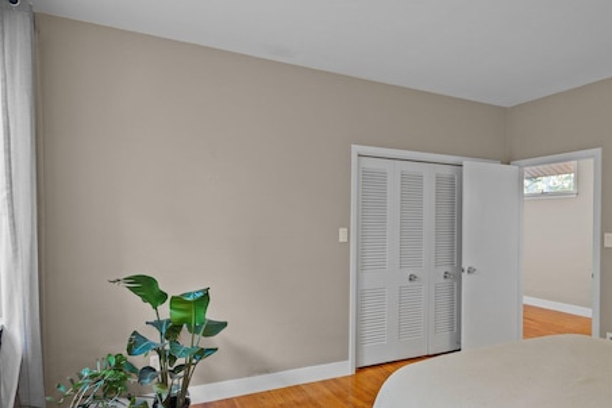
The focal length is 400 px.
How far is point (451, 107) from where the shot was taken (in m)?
4.04

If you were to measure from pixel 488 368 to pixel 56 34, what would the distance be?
3160 millimetres

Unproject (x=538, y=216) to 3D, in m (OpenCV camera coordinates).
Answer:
(3.76, 0.21, 6.33)

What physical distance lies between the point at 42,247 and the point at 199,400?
147 cm

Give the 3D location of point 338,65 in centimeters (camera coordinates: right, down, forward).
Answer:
(27, -113, 334)

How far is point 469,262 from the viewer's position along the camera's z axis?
3909 mm

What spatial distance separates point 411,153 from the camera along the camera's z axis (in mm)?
3768

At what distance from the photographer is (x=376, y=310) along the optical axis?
3.64m

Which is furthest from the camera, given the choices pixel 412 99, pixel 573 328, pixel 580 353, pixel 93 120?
pixel 573 328

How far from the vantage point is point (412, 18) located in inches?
101

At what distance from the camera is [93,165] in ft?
8.92

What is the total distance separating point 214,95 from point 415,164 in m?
1.96

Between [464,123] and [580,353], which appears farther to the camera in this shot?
[464,123]

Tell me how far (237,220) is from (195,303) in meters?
0.81

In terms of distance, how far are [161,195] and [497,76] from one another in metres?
2.92

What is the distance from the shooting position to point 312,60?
325 cm

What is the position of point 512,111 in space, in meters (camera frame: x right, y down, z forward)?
(2.24, -0.99, 4.30)

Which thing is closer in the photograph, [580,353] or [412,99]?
[580,353]

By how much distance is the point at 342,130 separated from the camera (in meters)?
3.49

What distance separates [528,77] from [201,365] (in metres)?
3.56

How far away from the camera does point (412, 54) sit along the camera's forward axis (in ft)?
10.1

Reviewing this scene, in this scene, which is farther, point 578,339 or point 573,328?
point 573,328

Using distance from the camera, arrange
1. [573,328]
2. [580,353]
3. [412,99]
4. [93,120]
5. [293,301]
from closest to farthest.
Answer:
[580,353] → [93,120] → [293,301] → [412,99] → [573,328]
